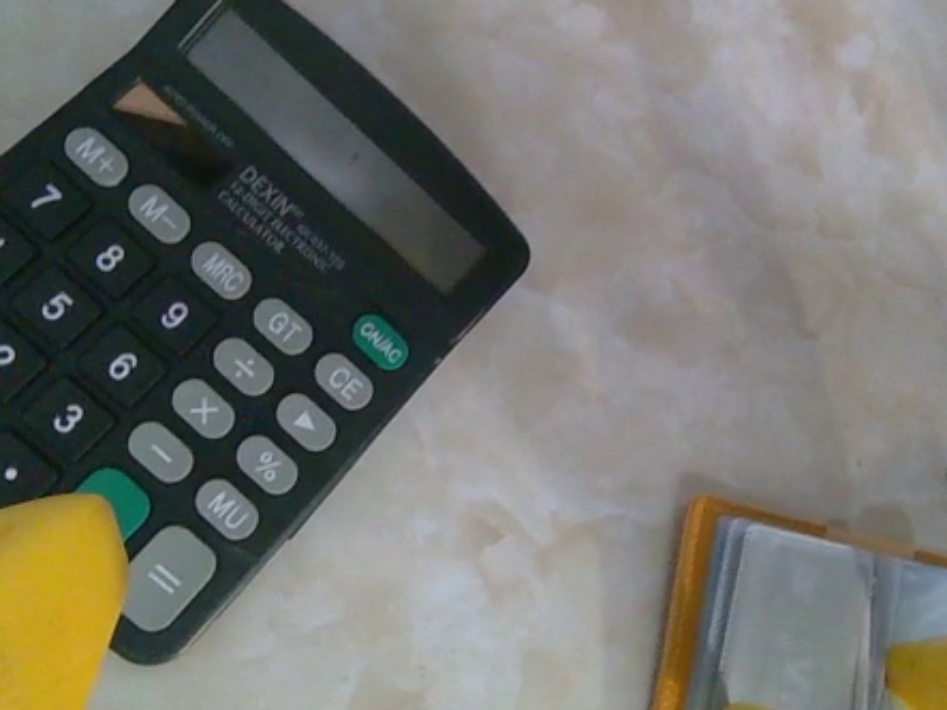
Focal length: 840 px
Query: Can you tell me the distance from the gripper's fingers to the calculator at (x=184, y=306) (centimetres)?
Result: 15.0cm
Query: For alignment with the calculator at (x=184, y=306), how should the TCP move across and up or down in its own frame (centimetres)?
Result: 9.0cm to the left; 3.7cm down
